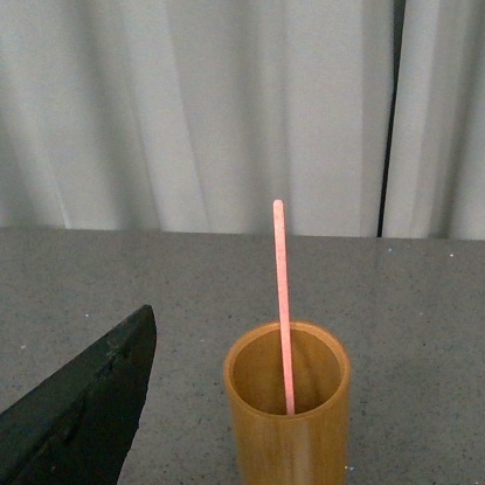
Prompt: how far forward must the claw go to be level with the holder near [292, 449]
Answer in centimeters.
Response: 8.7

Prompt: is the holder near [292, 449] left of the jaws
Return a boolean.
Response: true

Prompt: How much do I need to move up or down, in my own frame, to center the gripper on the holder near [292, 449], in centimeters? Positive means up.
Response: -18.0

